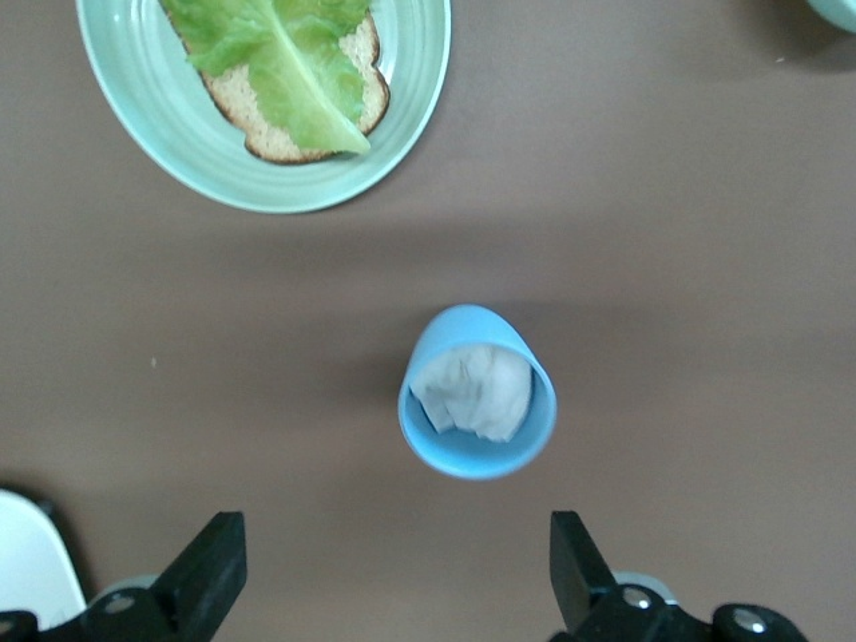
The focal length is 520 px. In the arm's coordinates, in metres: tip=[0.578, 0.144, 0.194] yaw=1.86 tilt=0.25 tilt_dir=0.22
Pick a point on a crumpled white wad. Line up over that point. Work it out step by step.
Crumpled white wad: at (471, 392)
Spot straight below the gripper: (417, 362)
Gap right in the image ≈ 0.030 m
Gap up in the image ≈ -0.021 m
Image right, in the arm's axes = (cos(yaw), sin(yaw)) = (cos(1.86), sin(1.86)) = (-0.285, 0.958)
Image up, in the arm's axes = (-sin(yaw), cos(yaw)) = (-0.958, -0.285)
Move = gap right × image right + gap up × image up = 0.030 × (-0.285, 0.958) + (-0.021) × (-0.958, -0.285) = (0.012, 0.035) m
Goal = tip + move = (0.578, 0.144) + (0.012, 0.035) = (0.590, 0.179) m
Distance to move = √(0.012² + 0.035²) = 0.037 m
Lined up before the move (within 0.02 m)? 0.037 ≥ 0.02, so no
